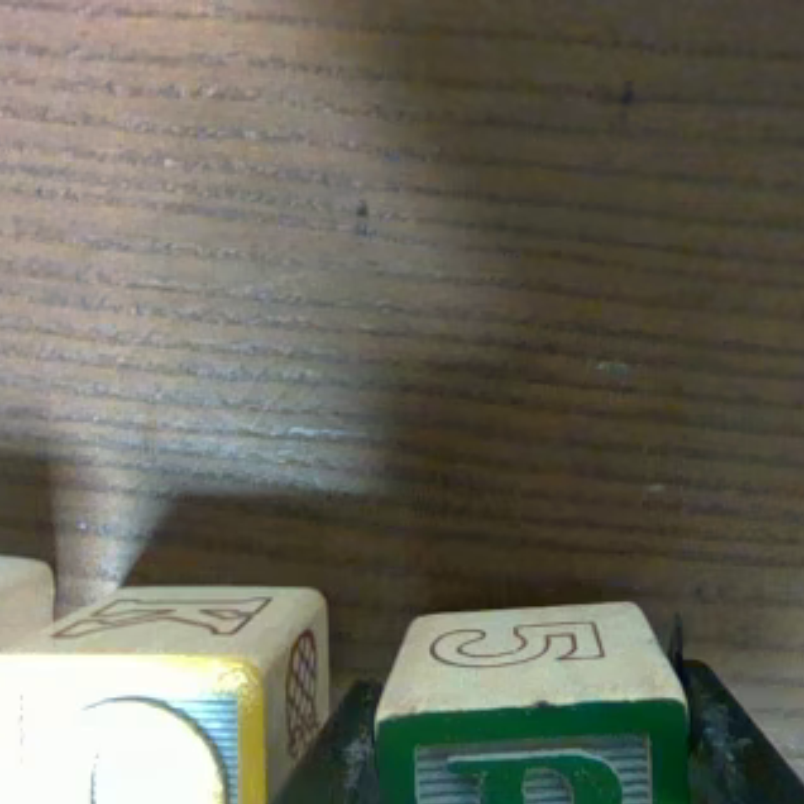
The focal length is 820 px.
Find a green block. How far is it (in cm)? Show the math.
Pixel: (534, 716)
Endpoints: (377, 757), (686, 757)
Size in pixels = 686 - 377 = 309 px
Physical size ~ 2.8 cm
Depth = focal length * physical size / size in pixels = 820 * 2.8 / 309 = 7.4 cm
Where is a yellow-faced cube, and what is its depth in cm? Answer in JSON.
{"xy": [158, 704], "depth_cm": 8.3}
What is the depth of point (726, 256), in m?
0.11
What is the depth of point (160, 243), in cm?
10.9
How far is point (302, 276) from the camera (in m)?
0.11
